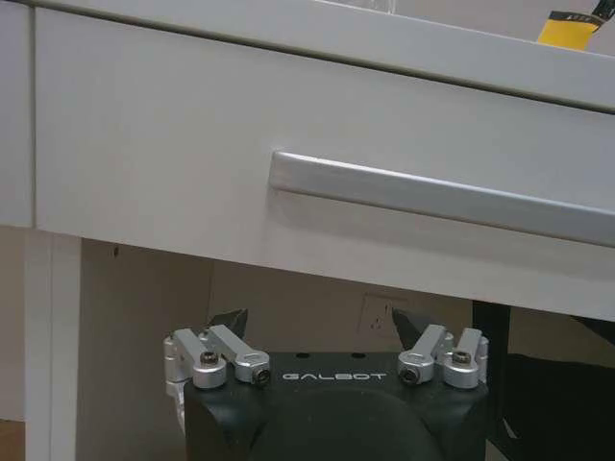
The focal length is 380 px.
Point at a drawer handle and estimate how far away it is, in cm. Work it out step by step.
Position in the image: (295, 173)
Opposite edges: (440, 217), (446, 182)
Apparent size = sqrt((446 - 440)**2 + (217 - 182)**2) = 36 px
Real size ~ 1.9 cm
Depth = focal length * real size / apparent size = 380 * 1.9 / 36 = 20.1 cm
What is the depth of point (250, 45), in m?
0.21
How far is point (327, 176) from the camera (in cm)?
19.9
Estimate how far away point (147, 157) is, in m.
0.22
